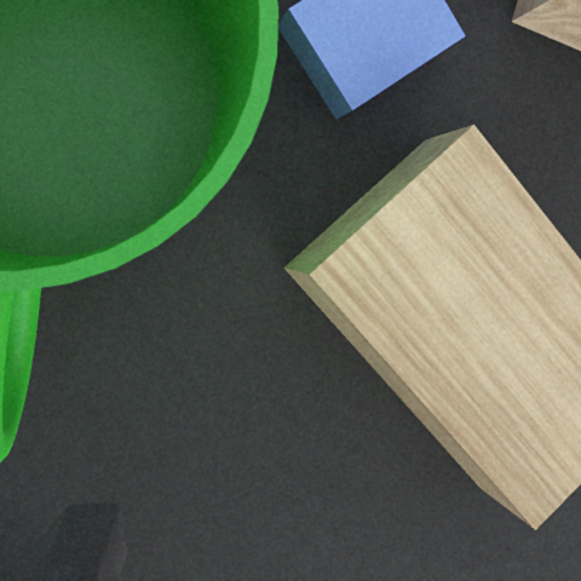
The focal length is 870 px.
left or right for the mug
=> left
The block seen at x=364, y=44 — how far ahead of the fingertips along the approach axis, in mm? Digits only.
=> 121
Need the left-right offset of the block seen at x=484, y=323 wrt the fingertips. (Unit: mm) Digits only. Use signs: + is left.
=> -24
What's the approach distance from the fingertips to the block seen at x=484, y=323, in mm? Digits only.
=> 85
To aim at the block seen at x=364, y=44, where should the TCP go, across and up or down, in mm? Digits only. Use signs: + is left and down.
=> 3, -40
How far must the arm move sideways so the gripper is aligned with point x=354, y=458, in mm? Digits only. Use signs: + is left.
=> 7
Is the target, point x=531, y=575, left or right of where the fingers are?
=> right
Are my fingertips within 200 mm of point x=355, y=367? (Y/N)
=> Y.
